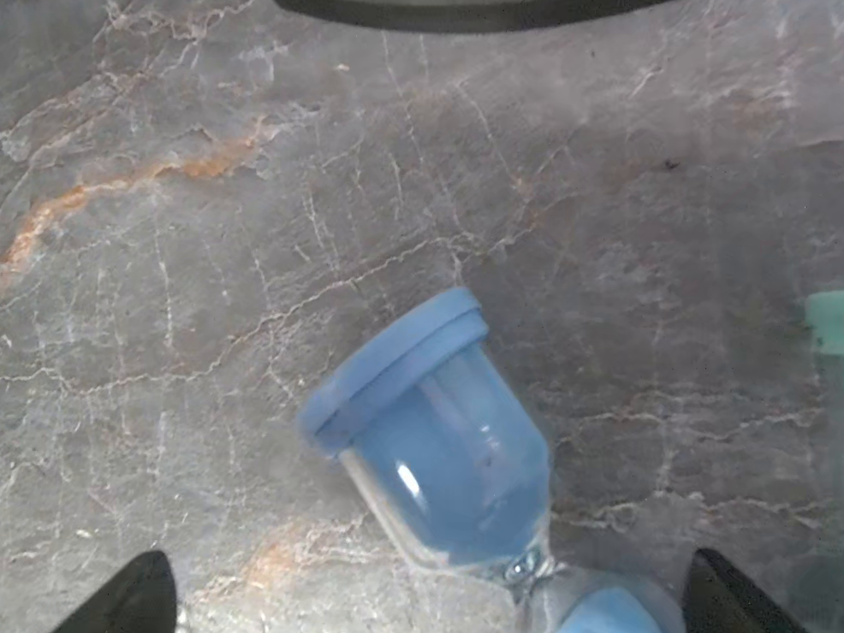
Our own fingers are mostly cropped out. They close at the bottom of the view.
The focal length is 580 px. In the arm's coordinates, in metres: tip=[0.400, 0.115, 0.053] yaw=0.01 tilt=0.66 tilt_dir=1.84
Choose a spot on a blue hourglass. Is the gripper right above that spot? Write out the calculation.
Blue hourglass: at (442, 448)
Spot straight below the gripper: (450, 569)
Gap right in the image ~ 0.000 m
Gap up in the image ~ 0.021 m
Image right, in the arm's axes = (cos(yaw), sin(yaw)) = (cos(0.01), sin(0.01)) = (1.000, 0.010)
Image up, in the arm's axes = (-sin(yaw), cos(yaw)) = (-0.010, 1.000)
Move = gap right * image right + gap up * image up = 0.000 * (1.000, 0.010) + 0.021 * (-0.010, 1.000) = (0.000, 0.021) m
New position = tip + move = (0.400, 0.115) + (0.000, 0.021) = (0.400, 0.136) m
Distance to move = sqrt(0.000**2 + 0.021**2) = 0.021 m
Lined up (within 0.02 m)? 0.021 >= 0.02, so no
